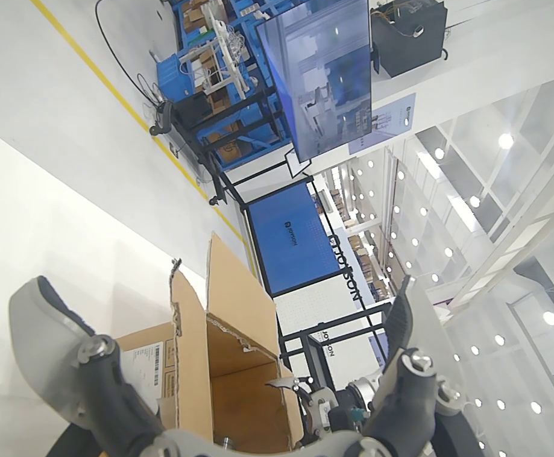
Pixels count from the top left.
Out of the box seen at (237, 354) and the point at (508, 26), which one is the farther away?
The point at (508, 26).

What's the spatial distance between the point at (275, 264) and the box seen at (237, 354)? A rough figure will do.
Roughly 328 centimetres.

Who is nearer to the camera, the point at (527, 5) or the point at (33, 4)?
The point at (33, 4).

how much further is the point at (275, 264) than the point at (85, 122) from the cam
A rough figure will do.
Roughly 216 centimetres.

